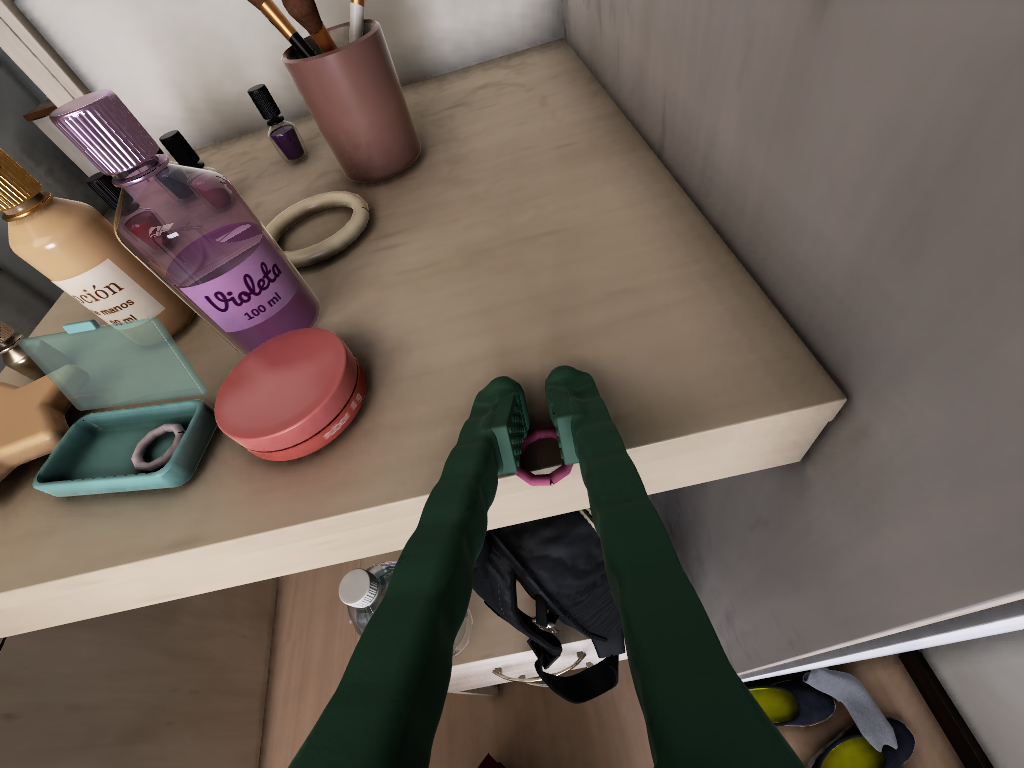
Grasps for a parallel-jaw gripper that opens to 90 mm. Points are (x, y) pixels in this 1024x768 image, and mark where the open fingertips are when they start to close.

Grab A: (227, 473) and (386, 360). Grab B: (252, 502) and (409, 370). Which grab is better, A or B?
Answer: A

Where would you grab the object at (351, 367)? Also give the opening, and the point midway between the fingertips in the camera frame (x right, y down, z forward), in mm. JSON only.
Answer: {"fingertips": [[225, 464], [369, 342]], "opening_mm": 86, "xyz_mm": [-102, 7, 209]}

